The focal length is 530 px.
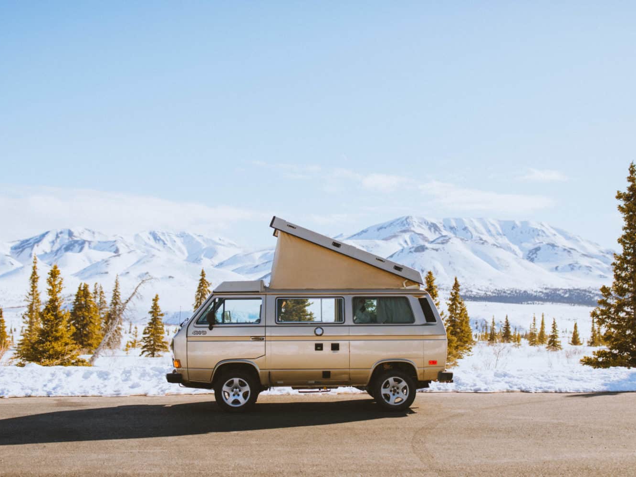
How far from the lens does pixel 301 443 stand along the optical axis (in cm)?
812

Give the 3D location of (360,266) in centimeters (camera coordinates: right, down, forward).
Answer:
(86, 57, 1066)

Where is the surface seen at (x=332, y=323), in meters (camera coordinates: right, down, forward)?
(0.28, 1.67, 10.29)

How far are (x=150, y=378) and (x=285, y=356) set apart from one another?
5.60 metres

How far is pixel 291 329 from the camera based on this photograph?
402 inches

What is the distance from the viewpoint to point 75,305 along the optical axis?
47.8m

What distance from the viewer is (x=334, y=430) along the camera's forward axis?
8.98 meters

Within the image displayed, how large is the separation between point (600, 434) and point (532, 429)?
1.06 metres

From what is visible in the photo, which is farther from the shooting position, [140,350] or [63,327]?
[140,350]

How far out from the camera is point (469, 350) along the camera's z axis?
4454cm

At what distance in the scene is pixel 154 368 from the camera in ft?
49.5

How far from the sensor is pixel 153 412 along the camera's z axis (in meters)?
10.5

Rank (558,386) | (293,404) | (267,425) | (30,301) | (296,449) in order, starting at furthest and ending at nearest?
(30,301) → (558,386) → (293,404) → (267,425) → (296,449)

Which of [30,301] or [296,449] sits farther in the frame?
[30,301]

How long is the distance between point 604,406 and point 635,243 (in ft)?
46.1

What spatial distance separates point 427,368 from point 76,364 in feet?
79.6

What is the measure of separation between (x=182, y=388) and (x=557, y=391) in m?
9.28

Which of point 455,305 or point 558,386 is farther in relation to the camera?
point 455,305

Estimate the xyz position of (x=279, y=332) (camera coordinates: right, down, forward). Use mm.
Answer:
(-749, 1831, 10213)

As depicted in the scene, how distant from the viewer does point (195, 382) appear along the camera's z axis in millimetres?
10282

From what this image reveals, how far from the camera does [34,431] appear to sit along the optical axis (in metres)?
8.91

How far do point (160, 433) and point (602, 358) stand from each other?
2019 cm

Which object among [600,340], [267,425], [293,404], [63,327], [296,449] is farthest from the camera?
[63,327]
